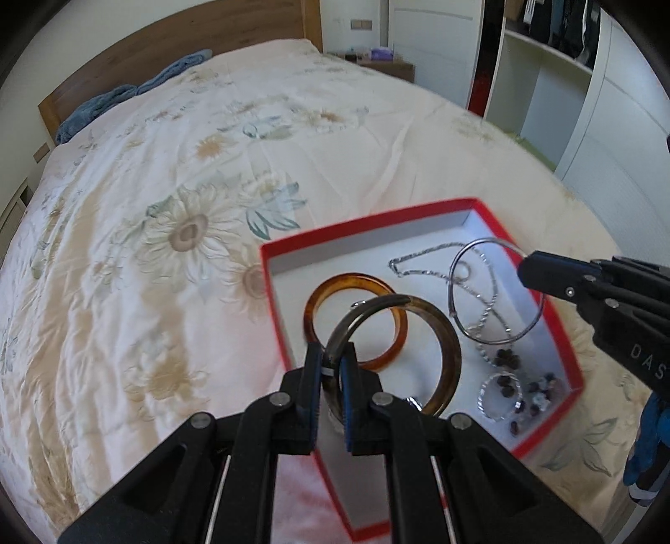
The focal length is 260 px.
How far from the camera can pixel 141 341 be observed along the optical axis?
0.18m

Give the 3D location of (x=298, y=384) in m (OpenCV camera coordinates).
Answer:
(-0.012, 0.038, 0.089)

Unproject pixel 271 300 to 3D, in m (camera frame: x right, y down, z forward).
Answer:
(-0.039, 0.012, 0.162)

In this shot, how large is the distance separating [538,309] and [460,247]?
0.10 m

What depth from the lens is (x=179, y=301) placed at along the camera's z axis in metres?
0.20

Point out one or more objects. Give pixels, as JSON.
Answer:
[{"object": "dark brown bangle", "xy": [449, 356]}, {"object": "thin silver bangle", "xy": [460, 255]}]

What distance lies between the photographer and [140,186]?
310 millimetres

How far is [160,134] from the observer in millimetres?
427

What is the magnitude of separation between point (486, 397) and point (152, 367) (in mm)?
271

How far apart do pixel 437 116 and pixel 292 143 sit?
10.42 inches

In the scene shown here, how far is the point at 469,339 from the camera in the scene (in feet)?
0.59

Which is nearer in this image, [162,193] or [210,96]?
[162,193]

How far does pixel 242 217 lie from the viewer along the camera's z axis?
0.24 metres

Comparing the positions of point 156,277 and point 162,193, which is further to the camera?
point 162,193

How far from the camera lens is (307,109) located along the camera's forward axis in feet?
1.30

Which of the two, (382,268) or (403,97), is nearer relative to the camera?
(382,268)

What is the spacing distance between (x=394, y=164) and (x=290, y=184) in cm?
12.4

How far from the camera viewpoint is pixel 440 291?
201mm
